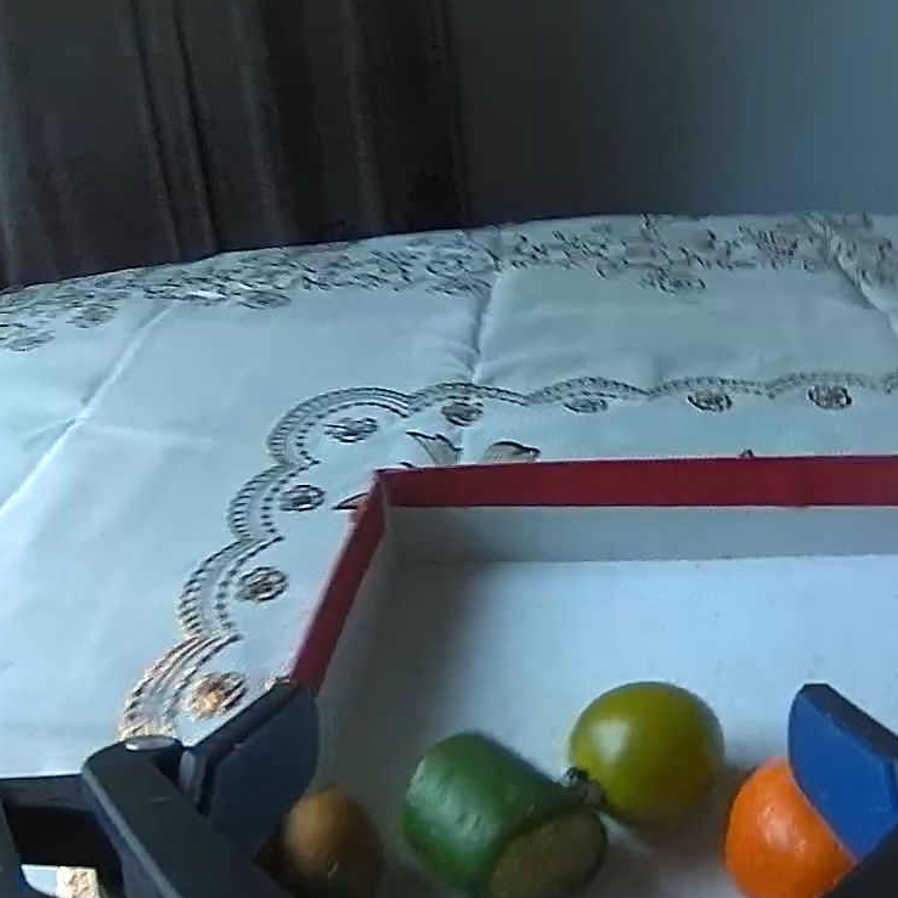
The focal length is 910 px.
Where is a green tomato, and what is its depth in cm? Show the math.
Position in the image: (644, 750)
Endpoints: (579, 717), (712, 784)
Size in the image = √((712 − 579)² + (784 − 717)²) = 149 px
Physical size ≈ 3.5 cm
Distance = focal length × physical size ÷ size in the image = 910 × 3.5 ÷ 149 = 21.4 cm
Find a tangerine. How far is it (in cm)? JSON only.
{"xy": [779, 850], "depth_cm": 16.4}
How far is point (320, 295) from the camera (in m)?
0.508
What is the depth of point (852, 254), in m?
0.522
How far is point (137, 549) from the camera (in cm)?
31.4
